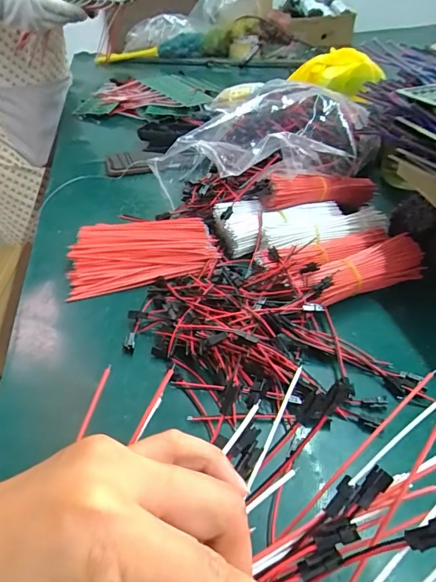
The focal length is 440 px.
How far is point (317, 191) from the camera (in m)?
0.508
